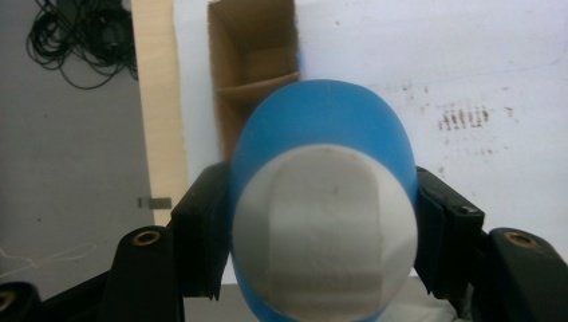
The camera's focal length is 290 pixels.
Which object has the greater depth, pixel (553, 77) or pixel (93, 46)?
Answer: pixel (93, 46)
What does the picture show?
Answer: A black gripper holds a blue object with a rounded white end above a white surface, with an open cardboard box behind it.
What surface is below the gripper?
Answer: It is a white, marked tabletop with a light wood-coloured edge, above a grey floor.
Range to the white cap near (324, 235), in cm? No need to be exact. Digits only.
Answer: 6
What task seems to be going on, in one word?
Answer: Grasping
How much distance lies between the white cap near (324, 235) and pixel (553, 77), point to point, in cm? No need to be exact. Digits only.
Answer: 54
